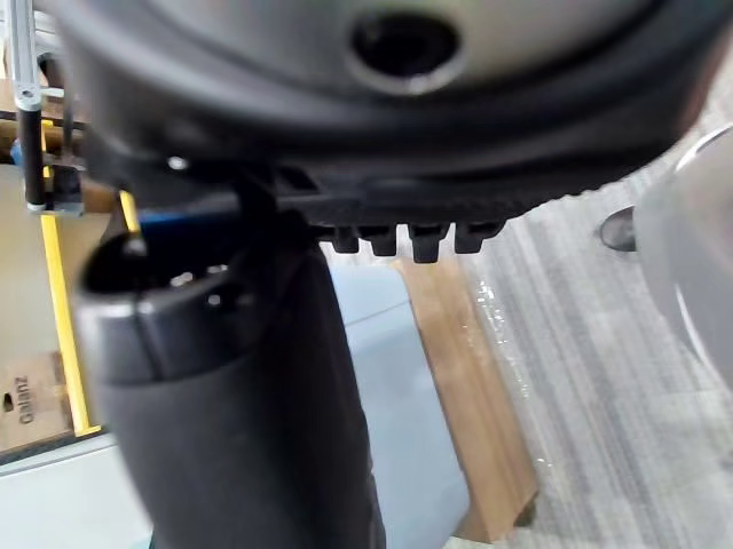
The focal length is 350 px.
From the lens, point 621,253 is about 0.593m away.
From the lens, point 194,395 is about 0.048m away.
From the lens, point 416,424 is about 0.638m away.
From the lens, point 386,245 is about 0.118m away.
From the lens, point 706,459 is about 0.563m away.
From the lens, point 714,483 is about 0.560m away.
